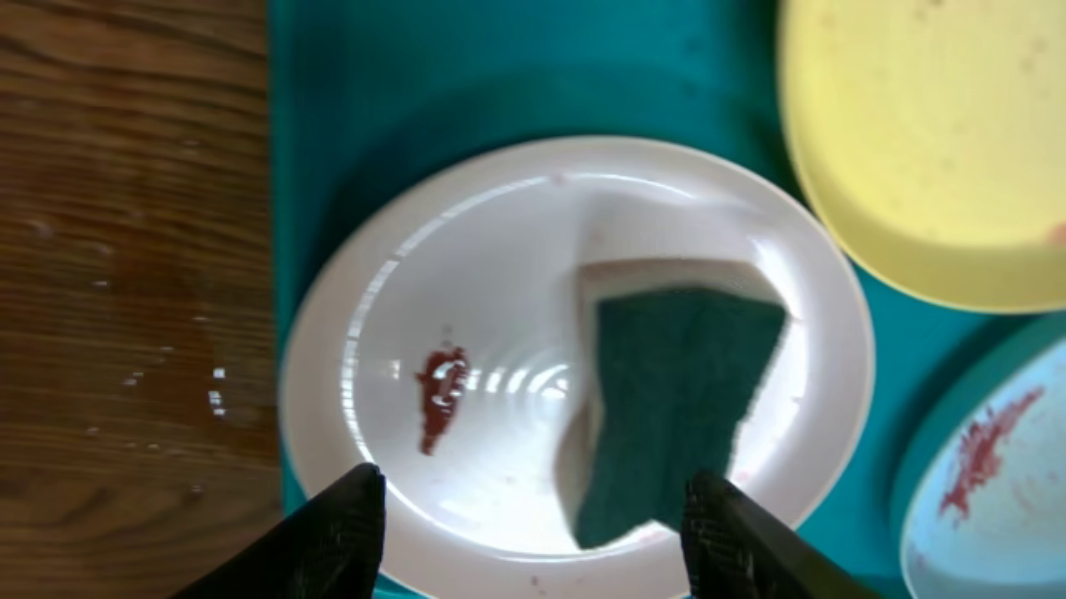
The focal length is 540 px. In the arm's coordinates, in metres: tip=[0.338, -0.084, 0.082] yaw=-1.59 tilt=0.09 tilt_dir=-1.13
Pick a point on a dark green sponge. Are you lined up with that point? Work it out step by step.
Dark green sponge: at (687, 340)
Spot straight below the gripper: (513, 297)
Offset right in the image ≈ 0.047 m
Offset up in the image ≈ 0.000 m
Image right, in the arm's axes = (cos(yaw), sin(yaw)) = (cos(-1.59), sin(-1.59)) = (-0.019, -1.000)
Image up, in the arm's axes = (-sin(yaw), cos(yaw)) = (1.000, -0.019)
Move = offset right · image right + offset up · image up = 0.047 · (-0.019, -1.000) + 0.000 · (1.000, -0.019) = (-0.001, -0.047) m
New position = tip + move = (0.338, -0.084) + (-0.001, -0.047) = (0.337, -0.131) m
Length of the move = √((-0.001)² + (-0.047)²) = 0.047 m
Lined up (within 0.02 m)? 0.047 ≥ 0.02, so no
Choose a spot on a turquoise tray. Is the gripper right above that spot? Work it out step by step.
Turquoise tray: at (423, 82)
Spot straight below the gripper: (513, 297)
Offset right in the image ≈ -0.024 m
Offset up in the image ≈ 0.065 m
Image right, in the arm's axes = (cos(yaw), sin(yaw)) = (cos(-1.59), sin(-1.59)) = (-0.019, -1.000)
Image up, in the arm's axes = (-sin(yaw), cos(yaw)) = (1.000, -0.019)
Move = offset right · image right + offset up · image up = -0.024 · (-0.019, -1.000) + 0.065 · (1.000, -0.019) = (0.065, 0.023) m
New position = tip + move = (0.338, -0.084) + (0.065, 0.023) = (0.403, -0.061) m
Length of the move = √(0.065² + 0.023²) = 0.069 m
Lined up (within 0.02 m)? 0.069 ≥ 0.02, so no
